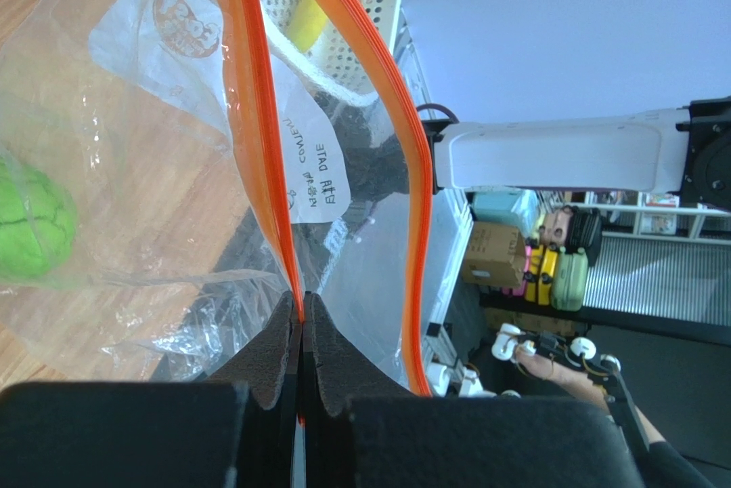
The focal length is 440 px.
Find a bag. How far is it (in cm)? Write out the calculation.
Pixel: (570, 282)
Endpoints: (566, 310), (573, 252)
Span in the image = √((573 − 566)² + (310 − 252)²) = 58 px
True span ≈ 48.8 cm
Depth = focal length × true span / span in the image = 440 × 48.8 / 58 = 370.2 cm
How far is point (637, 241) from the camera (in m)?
3.742
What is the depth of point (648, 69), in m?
0.605
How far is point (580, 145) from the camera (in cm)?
36.5
